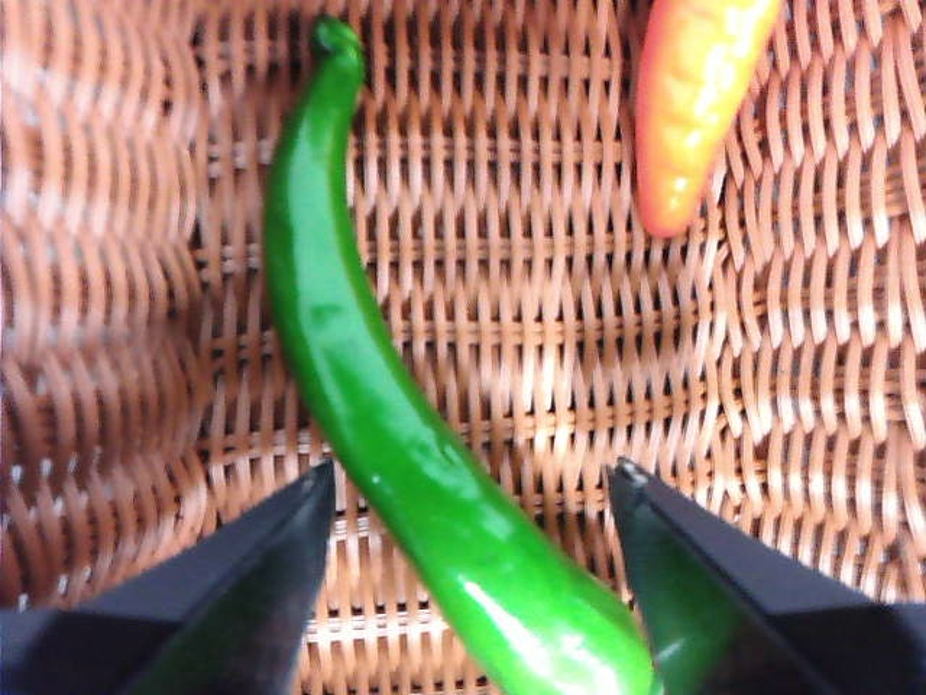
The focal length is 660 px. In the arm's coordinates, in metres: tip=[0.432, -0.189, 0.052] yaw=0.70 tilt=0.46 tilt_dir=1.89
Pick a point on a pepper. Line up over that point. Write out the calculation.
Pepper: pixel (702, 44)
Going straight down, the gripper lands at: (471, 479)
Offset right in the image ≈ 0.053 m
Offset up in the image ≈ 0.097 m
Image right, in the arm's axes = (cos(yaw), sin(yaw)) = (cos(0.70), sin(0.70)) = (0.765, 0.644)
Image up, in the arm's axes = (-sin(yaw), cos(yaw)) = (-0.644, 0.765)
Move = offset right × image right + offset up × image up = 0.053 × (0.765, 0.644) + 0.097 × (-0.644, 0.765) = (-0.022, 0.108) m
New position = tip + move = (0.432, -0.189) + (-0.022, 0.108) = (0.410, -0.081) m
Length of the move = √((-0.022)² + 0.108²) = 0.110 m
Lined up before moving (within 0.02 m)? 0.110 ≥ 0.02, so no
